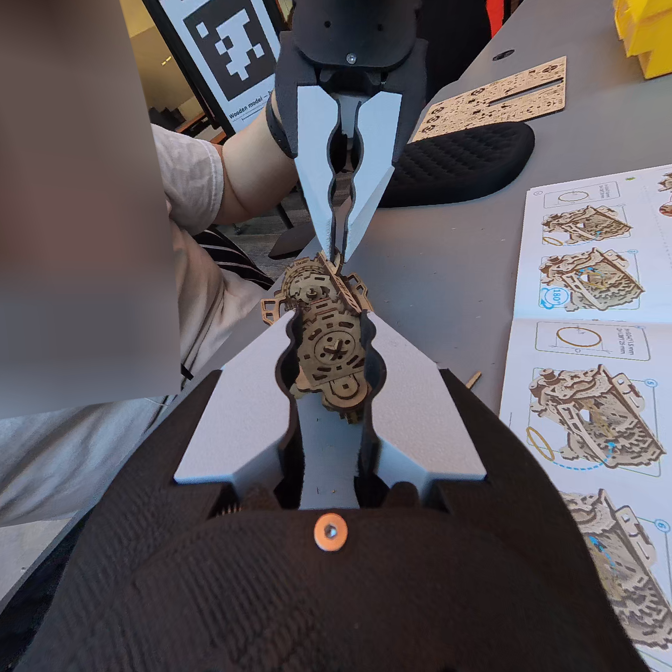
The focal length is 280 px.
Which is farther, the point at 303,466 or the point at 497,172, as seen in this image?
the point at 497,172

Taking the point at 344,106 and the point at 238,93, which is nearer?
the point at 344,106

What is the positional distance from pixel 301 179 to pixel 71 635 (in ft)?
0.649

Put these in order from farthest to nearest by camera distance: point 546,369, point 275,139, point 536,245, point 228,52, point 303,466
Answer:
1. point 228,52
2. point 275,139
3. point 536,245
4. point 303,466
5. point 546,369

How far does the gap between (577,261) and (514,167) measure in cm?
14.2

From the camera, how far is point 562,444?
0.435 ft

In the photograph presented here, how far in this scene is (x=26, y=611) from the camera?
0.592 ft

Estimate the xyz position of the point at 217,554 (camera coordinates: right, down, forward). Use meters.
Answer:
(-0.020, 0.037, 0.047)

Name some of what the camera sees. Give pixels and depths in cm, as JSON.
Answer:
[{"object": "black-and-white square marker", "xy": [232, 47], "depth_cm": 65.0}]

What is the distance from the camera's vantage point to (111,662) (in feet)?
0.123

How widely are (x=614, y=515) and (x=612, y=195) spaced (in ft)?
0.722

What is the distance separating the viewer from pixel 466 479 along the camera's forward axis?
0.063m

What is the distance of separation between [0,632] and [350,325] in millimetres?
294

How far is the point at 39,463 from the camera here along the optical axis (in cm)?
23.6

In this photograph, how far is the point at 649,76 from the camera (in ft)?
0.909

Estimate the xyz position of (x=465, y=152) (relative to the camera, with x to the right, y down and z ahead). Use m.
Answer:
(0.140, -0.198, 0.304)

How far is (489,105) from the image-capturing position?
1.283ft

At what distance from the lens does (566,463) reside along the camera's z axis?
128 millimetres
